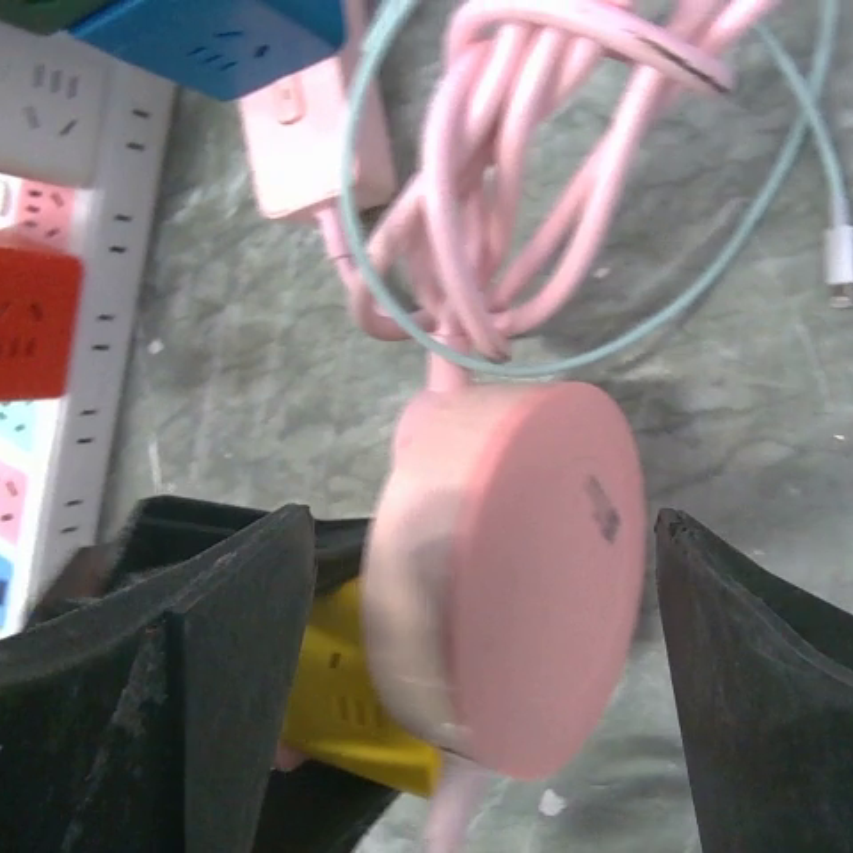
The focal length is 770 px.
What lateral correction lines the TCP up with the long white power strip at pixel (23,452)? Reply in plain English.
The sideways correction needed to align the end effector with the long white power strip at pixel (23,452) is 20.4 centimetres left.
